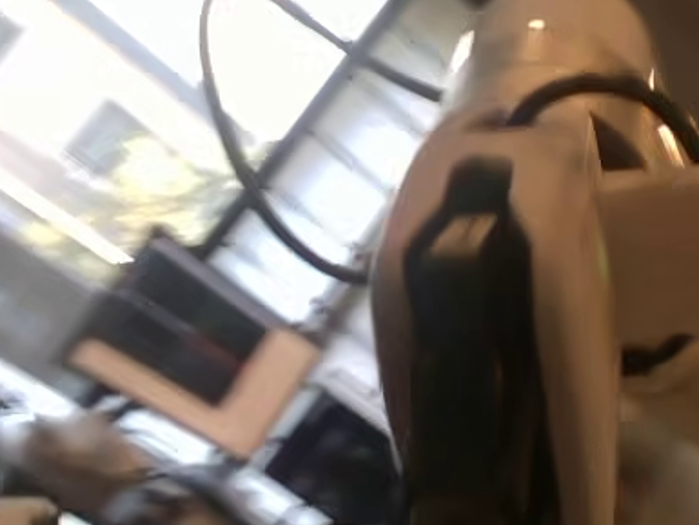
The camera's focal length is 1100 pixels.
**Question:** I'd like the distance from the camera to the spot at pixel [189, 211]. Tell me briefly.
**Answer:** Roughly 255 centimetres.

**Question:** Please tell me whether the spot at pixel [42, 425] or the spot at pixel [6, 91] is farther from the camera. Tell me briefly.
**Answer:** I'd go with the spot at pixel [6, 91].

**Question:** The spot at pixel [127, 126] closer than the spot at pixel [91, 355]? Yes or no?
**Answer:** No

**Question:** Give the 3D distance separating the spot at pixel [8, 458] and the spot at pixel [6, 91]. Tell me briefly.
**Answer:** Just about 97 centimetres.

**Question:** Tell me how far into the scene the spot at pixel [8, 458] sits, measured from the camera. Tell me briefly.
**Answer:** 169 centimetres or so.

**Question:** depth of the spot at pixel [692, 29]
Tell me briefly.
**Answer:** Depth: 260 centimetres.

